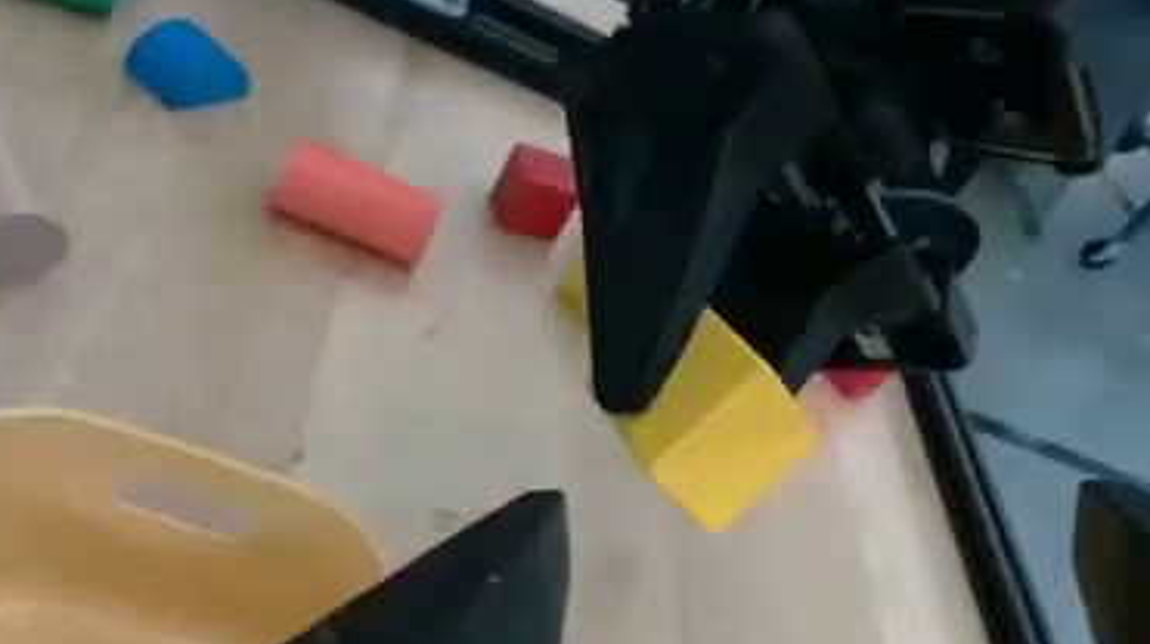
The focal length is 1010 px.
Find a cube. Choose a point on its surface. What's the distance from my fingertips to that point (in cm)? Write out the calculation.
Where the fingertips would meet: pixel (812, 521), depth ≈ 10.9 cm
Cube: pixel (537, 174), depth ≈ 45.4 cm
Forward = object depth − fingertip depth = 45.4 − 10.9 = 34.5 cm
Right of the fingertips ≈ -9.0 cm
Down from the fingertips ≈ -9.8 cm
Distance = √(forward² + right² + down²) = √(34.5² + (-9.0)² + (-9.8)²) = 37.0 cm
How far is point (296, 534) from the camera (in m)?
0.246
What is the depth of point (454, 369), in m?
0.384
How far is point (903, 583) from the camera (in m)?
0.440
